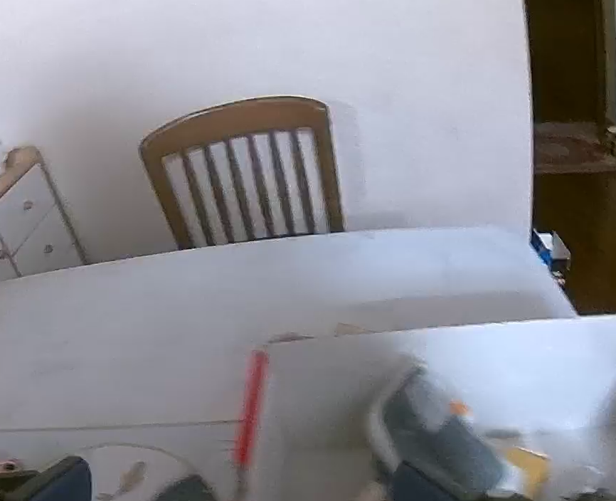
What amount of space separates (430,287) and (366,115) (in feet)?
2.699

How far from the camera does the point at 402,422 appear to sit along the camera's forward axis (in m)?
0.304

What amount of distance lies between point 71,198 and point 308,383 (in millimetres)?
1248

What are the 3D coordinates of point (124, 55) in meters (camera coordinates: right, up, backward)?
(-0.429, 0.493, -1.191)

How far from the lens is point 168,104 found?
1.259m

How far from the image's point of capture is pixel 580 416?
0.351m

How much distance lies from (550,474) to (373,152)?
42.27 inches

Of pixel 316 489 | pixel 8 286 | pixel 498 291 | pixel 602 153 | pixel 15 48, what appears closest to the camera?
pixel 316 489

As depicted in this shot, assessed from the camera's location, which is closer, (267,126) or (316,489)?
(316,489)

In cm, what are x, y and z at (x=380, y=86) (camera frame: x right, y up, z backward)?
(17.9, 39.9, -123.9)

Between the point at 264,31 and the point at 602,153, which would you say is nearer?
the point at 264,31

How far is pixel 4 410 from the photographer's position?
486 mm

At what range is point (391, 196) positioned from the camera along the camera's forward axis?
1.389 meters

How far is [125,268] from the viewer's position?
693 mm

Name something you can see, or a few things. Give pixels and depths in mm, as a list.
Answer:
- packet (435, 425): 279 mm
- box (506, 368): 336 mm

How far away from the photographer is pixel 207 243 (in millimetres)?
1363

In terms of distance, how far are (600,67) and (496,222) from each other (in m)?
1.909

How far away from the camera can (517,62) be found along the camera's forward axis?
3.901ft
